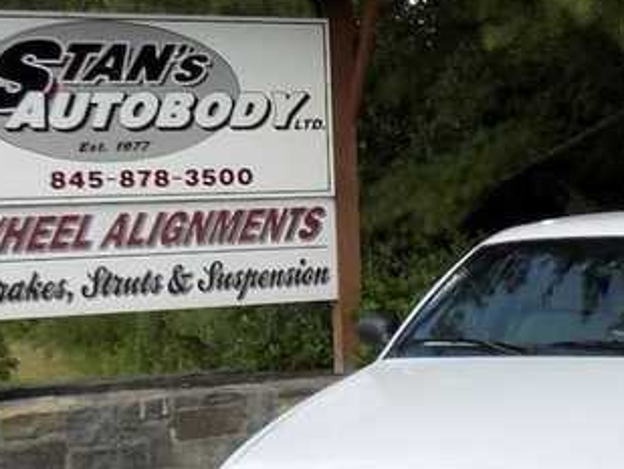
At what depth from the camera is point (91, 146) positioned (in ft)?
27.9

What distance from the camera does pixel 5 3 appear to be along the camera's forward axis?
17.8 m

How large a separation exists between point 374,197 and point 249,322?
1.40m

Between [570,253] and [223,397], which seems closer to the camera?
[570,253]

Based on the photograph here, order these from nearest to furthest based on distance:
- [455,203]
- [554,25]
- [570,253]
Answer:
[570,253], [554,25], [455,203]

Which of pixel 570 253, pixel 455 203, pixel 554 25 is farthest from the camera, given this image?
pixel 455 203

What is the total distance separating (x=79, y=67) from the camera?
8.52 m

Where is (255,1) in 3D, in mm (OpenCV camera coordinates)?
(-508, -2119, 13496)

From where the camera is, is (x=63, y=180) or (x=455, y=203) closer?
(x=63, y=180)

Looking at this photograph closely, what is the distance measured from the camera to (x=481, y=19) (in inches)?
341

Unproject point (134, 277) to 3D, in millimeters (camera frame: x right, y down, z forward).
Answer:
(-1020, 252, 8560)

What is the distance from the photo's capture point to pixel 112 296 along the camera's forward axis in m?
8.52

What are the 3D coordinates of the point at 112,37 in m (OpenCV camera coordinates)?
(-1.15, -1.13, 8.61)

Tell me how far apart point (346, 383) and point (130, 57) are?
12.3ft

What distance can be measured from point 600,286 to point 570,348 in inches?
15.5

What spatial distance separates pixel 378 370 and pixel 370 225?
5500mm

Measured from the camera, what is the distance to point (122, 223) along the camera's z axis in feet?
28.1

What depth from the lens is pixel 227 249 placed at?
882 centimetres

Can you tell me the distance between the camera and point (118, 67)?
28.3 feet

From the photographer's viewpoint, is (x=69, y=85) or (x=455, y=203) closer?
(x=69, y=85)

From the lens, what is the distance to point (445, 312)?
5.90 metres

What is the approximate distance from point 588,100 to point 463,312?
6.88 m

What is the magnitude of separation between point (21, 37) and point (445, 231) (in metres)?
3.77
